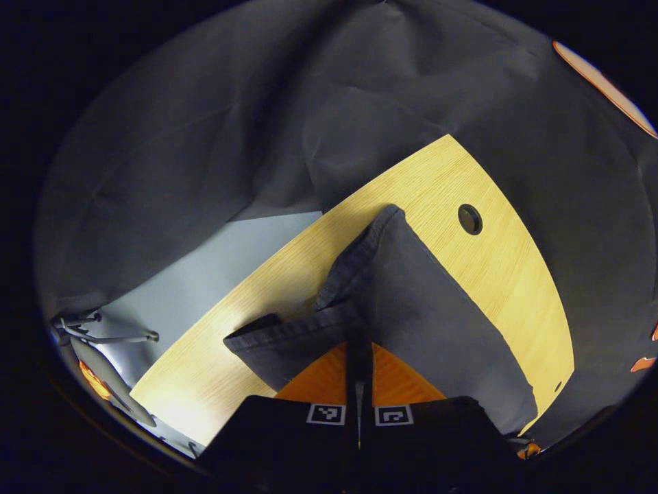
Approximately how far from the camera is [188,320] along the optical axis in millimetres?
825

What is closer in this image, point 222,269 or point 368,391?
point 368,391

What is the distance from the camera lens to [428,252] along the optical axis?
23.1 centimetres

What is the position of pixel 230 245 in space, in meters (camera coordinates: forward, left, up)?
(0.938, 0.454, 0.011)

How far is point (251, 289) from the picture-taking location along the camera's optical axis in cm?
19.9

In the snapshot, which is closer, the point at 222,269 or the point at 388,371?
the point at 388,371

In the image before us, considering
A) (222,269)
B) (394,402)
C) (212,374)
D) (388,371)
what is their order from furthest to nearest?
(222,269)
(212,374)
(388,371)
(394,402)

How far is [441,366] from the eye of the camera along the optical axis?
18.5cm

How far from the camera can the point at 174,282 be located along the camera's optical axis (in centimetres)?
84.3

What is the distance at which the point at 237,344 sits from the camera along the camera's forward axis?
156 mm

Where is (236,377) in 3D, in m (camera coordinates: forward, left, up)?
(0.175, 0.102, -0.150)

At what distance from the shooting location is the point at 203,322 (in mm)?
185

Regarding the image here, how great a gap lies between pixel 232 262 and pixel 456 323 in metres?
0.927

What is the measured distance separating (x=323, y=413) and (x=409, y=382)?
0.049m

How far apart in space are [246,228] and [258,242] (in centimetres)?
9.6

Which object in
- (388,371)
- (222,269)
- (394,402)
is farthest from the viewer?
(222,269)

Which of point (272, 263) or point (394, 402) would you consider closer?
point (394, 402)

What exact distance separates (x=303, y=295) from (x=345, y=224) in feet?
0.306

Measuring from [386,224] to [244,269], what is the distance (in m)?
0.843

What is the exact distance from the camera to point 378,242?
217 millimetres

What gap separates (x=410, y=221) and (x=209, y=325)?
257 mm

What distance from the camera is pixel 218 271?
2.967 ft

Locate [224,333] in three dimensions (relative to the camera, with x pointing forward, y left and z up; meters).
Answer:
(0.185, 0.107, -0.094)
